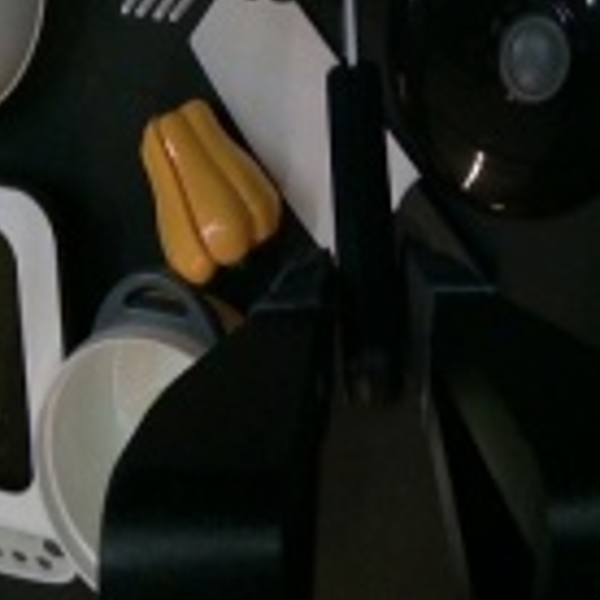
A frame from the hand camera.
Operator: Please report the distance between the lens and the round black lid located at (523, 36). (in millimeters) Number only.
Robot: 242
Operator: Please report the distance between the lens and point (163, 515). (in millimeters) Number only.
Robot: 75
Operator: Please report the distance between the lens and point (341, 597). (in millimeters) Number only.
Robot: 382
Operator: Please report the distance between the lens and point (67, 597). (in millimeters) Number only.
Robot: 430
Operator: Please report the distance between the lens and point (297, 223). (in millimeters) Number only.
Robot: 313
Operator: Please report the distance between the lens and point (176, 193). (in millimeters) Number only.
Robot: 278
